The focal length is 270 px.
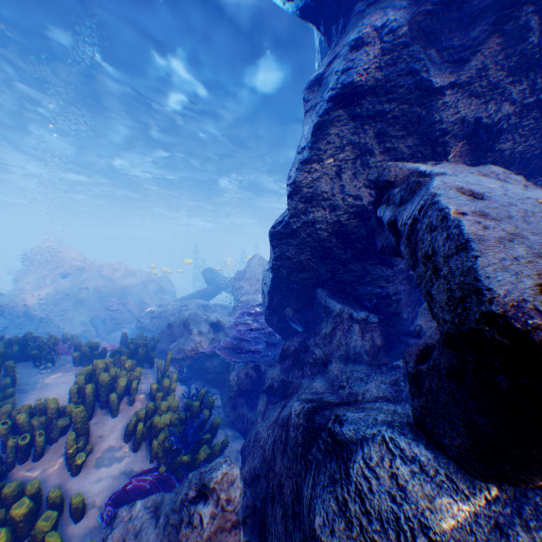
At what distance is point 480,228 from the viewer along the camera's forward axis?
1.19m

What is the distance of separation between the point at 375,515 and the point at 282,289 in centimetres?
403

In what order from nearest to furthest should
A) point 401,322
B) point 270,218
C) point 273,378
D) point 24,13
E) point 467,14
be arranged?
1. point 467,14
2. point 401,322
3. point 273,378
4. point 24,13
5. point 270,218

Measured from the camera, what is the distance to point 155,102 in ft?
46.2

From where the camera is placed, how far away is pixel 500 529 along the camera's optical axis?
129 cm

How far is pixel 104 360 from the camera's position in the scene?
5242mm

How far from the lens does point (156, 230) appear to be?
59906 millimetres

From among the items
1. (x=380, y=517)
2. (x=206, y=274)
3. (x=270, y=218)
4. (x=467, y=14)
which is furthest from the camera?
(x=270, y=218)

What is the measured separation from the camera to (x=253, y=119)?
15.1m

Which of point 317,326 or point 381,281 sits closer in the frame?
point 381,281

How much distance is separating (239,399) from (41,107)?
63.0 ft

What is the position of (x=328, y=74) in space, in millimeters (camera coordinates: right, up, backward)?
(805, 2773, -3816)

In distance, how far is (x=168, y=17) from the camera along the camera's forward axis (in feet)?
30.5

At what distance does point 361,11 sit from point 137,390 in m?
7.63

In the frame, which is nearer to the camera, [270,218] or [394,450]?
[394,450]

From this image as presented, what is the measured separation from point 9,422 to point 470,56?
7651mm

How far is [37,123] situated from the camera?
16.8 metres

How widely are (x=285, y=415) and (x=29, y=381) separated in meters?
5.67

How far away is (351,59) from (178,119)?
48.7 ft

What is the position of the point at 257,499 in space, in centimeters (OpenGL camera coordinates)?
(-14, -243, -289)

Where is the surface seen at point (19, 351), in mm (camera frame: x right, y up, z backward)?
(-6018, -1911, -6473)

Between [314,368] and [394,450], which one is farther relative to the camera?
[314,368]

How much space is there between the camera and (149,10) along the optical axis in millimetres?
9086
